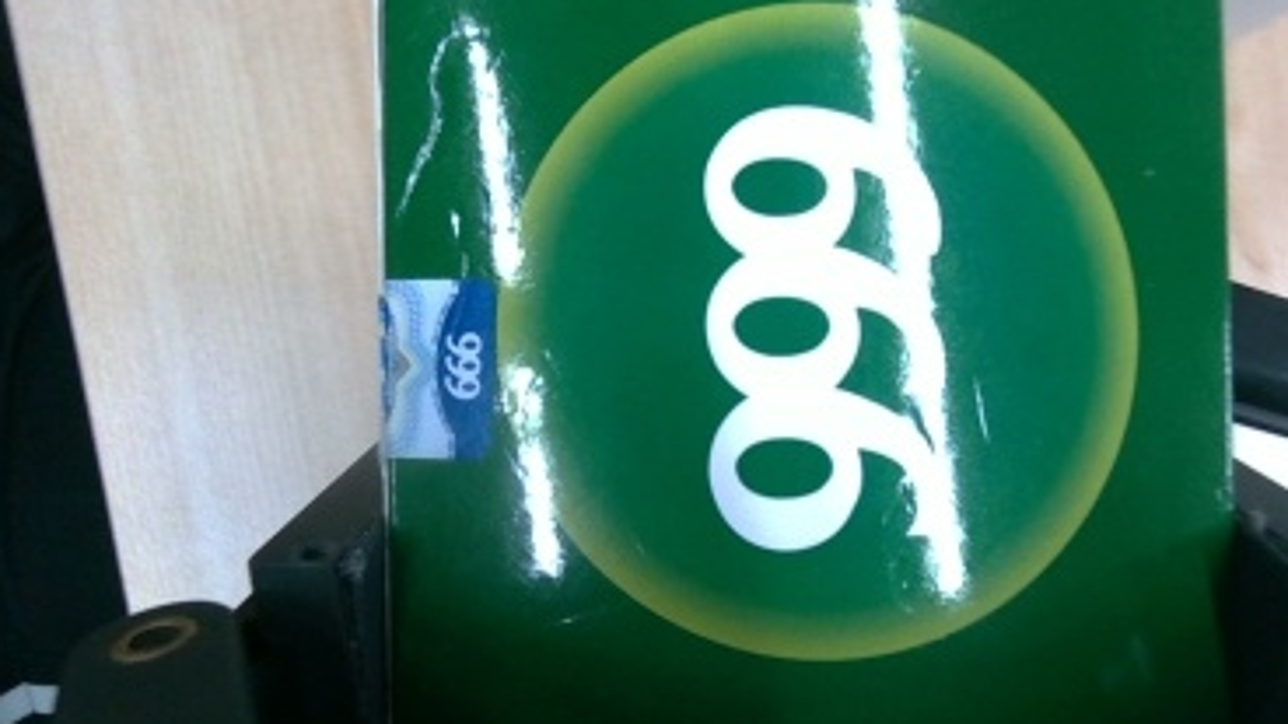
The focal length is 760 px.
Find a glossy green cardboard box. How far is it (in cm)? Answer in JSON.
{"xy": [806, 299], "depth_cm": 5.7}
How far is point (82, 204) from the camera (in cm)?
20.1
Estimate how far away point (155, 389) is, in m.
0.20
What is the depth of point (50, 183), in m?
0.20
